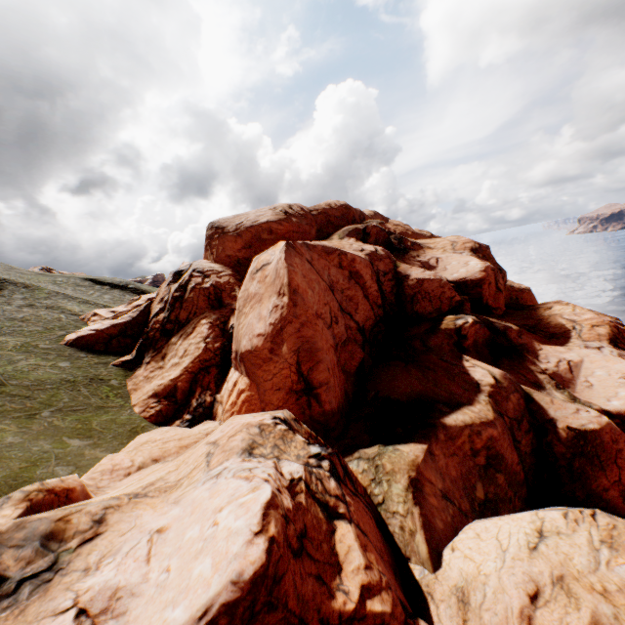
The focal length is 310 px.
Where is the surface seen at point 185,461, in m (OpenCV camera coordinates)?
(-5.03, 5.88, 12.34)

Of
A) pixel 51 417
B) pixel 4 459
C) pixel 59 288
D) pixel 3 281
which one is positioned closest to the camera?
pixel 4 459

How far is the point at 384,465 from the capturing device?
1328cm

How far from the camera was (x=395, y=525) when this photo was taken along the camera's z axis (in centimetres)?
1169

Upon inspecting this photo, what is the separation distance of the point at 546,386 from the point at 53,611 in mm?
27679

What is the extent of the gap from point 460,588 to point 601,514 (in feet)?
14.9

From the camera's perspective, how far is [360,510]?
10.2 meters

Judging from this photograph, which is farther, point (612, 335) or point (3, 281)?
point (3, 281)

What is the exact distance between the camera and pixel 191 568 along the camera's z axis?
21.5ft

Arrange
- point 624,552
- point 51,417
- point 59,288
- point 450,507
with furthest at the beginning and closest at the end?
point 59,288, point 51,417, point 450,507, point 624,552

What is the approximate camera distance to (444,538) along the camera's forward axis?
36.6ft

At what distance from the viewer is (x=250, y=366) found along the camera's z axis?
784 inches

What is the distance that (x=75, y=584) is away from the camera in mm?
7227

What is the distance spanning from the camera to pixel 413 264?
3344cm

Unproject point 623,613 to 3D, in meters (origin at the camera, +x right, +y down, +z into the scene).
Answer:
(6.91, 6.70, 6.95)

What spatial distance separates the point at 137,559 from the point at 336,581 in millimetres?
4784

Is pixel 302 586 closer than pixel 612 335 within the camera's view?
Yes

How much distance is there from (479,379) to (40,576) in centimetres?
2218

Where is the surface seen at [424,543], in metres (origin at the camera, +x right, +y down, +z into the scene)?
(3.68, 7.61, 10.30)

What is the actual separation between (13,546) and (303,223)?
33.0m

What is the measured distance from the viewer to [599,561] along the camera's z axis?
25.9 feet

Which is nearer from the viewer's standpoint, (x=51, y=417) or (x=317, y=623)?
(x=317, y=623)

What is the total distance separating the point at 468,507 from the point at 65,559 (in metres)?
14.6
